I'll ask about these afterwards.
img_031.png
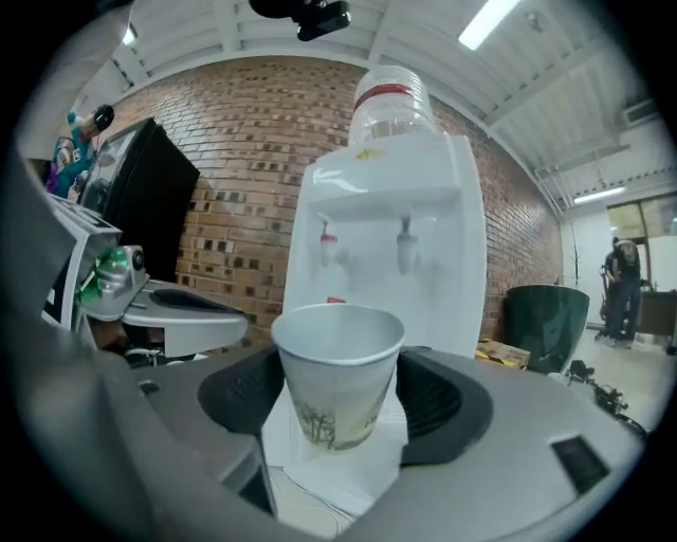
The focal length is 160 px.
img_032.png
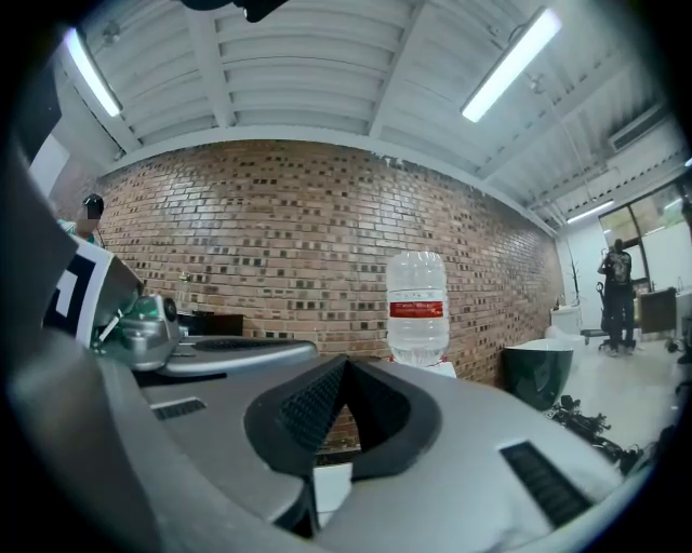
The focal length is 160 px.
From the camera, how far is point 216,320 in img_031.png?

It's roughly 10.0 centimetres from the lens.

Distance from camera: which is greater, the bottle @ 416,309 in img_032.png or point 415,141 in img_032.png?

Point 415,141 in img_032.png is the farther one.

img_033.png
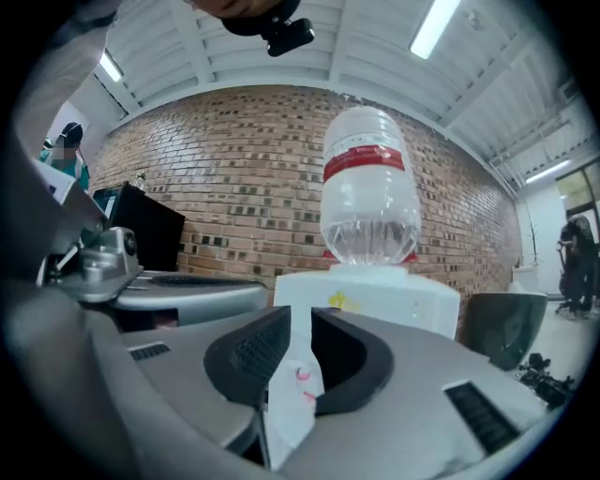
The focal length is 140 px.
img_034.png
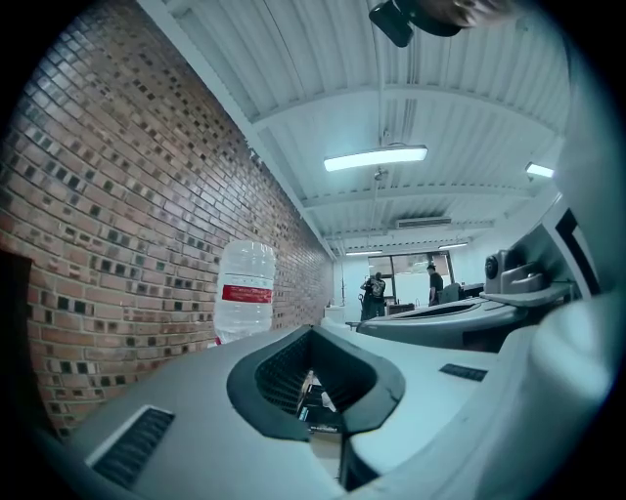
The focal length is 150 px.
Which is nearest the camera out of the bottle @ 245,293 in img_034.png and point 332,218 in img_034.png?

The closer one is the bottle @ 245,293 in img_034.png.

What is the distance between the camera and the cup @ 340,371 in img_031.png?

About 5.4 centimetres.

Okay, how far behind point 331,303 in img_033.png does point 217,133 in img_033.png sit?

Around 60.3 centimetres, I think.

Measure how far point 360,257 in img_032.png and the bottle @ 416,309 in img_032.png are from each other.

My estimate is 57.7 centimetres.

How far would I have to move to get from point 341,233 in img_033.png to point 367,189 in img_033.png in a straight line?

Just about 9.8 centimetres.

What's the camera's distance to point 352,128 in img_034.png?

Its depth is about 143.2 centimetres.

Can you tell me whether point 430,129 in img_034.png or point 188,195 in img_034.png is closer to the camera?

Going with point 188,195 in img_034.png.

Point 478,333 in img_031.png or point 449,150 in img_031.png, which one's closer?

Point 478,333 in img_031.png sits closer.

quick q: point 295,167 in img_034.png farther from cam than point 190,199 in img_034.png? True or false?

true

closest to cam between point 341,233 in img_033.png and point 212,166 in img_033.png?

That would be point 341,233 in img_033.png.

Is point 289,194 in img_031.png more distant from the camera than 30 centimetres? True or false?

true

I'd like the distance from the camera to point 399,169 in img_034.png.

About 192.9 centimetres from the camera.

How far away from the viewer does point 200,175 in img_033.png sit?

The depth is 73.2 centimetres.

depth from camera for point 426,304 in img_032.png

I'd say 51.1 centimetres.

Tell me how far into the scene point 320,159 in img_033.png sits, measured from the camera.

79.1 centimetres, roughly.

